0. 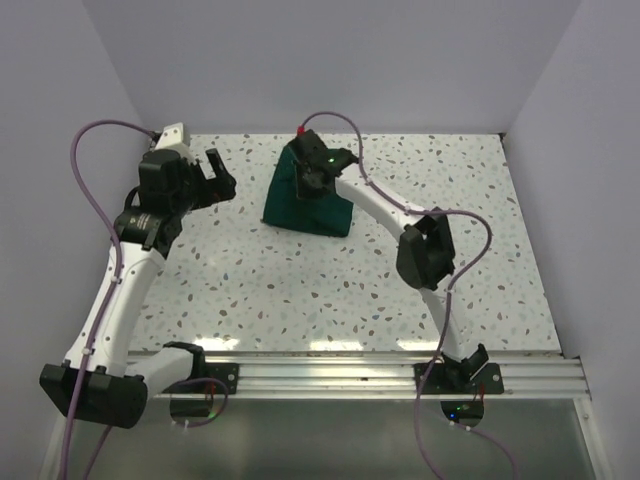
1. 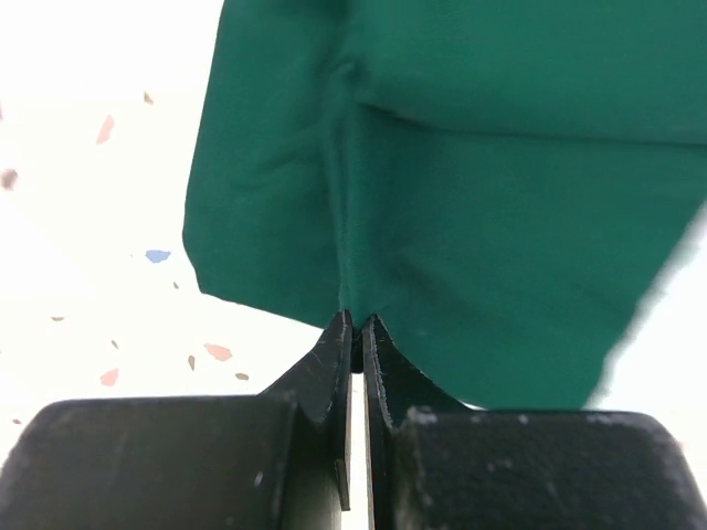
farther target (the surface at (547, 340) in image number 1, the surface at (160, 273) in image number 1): The surface at (160, 273) in image number 1
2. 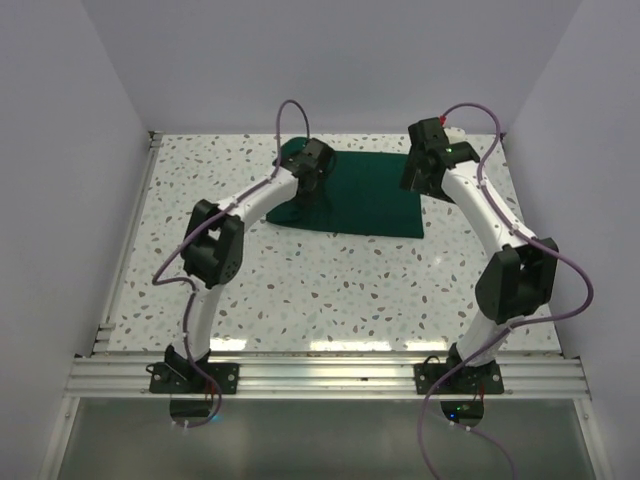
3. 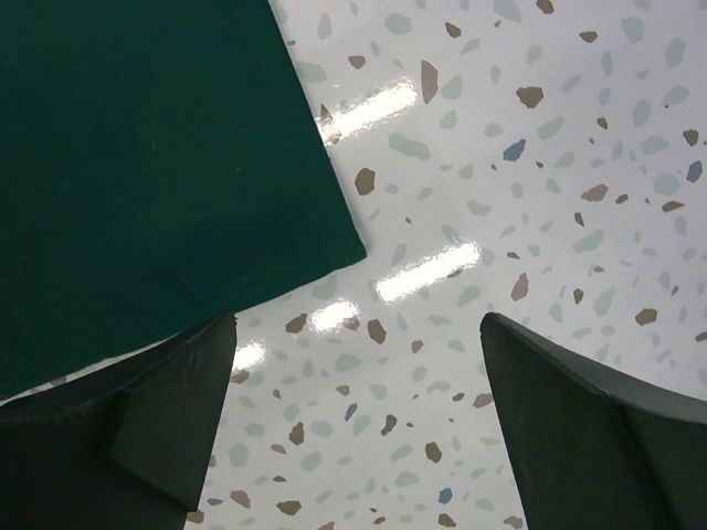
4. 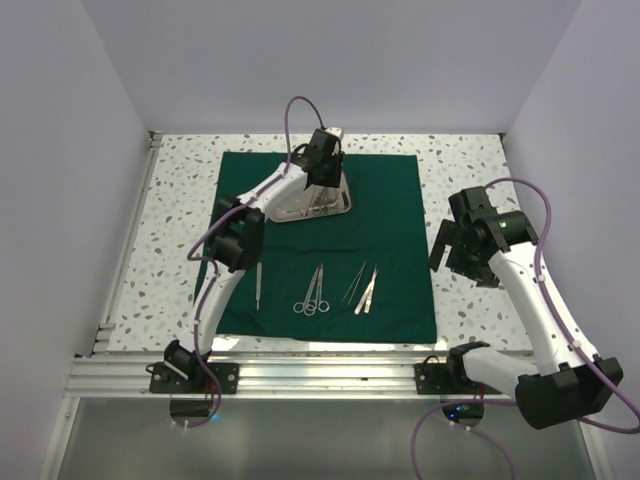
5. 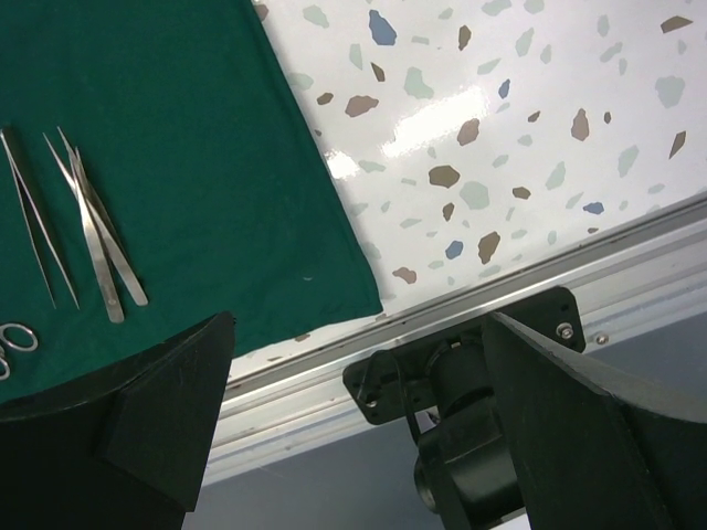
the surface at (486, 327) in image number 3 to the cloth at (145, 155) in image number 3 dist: 9.9 inches
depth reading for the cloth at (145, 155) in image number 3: 11.3 inches
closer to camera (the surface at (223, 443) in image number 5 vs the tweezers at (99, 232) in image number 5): The tweezers at (99, 232) in image number 5
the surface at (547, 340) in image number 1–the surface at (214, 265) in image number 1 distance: 6.9 inches
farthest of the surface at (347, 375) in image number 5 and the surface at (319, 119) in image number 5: The surface at (347, 375) in image number 5
